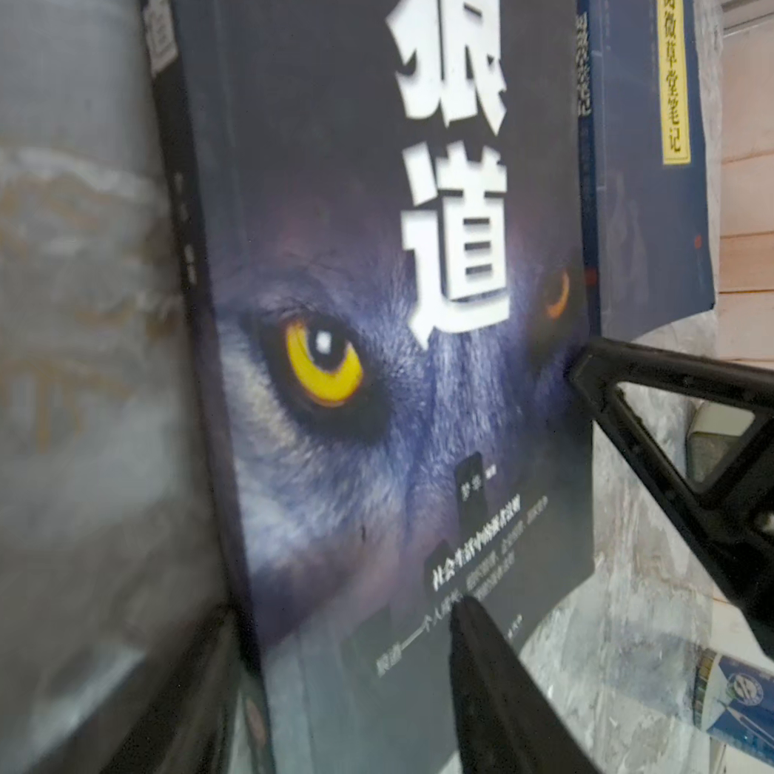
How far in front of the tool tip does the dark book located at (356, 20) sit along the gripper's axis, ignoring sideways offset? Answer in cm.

5.1 centimetres forward.

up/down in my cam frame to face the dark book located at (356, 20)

Move up in the image.

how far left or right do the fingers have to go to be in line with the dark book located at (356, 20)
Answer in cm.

About 0.2 centimetres to the right, I think.

